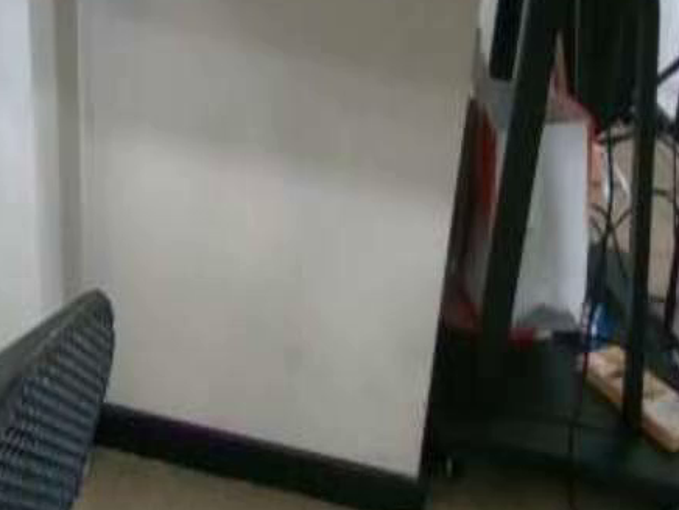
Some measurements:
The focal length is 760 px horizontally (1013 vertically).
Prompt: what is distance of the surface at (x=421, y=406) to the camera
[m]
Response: 0.973 m

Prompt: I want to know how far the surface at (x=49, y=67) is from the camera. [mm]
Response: 848 mm

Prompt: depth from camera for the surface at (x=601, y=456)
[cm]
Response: 105.1 cm

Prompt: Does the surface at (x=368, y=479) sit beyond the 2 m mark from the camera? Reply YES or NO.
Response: NO

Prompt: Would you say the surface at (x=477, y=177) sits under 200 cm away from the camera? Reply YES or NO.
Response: YES

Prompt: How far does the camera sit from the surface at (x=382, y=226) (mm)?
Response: 910 mm

